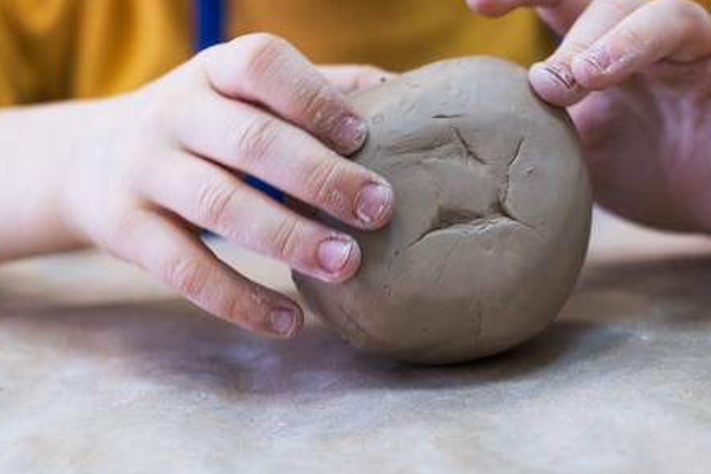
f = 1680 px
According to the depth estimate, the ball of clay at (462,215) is 0.488m from the camera.
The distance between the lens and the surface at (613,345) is 0.508m.
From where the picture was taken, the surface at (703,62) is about 0.528m away.
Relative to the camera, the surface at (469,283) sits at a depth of 0.484m.
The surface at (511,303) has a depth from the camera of 0.486m.
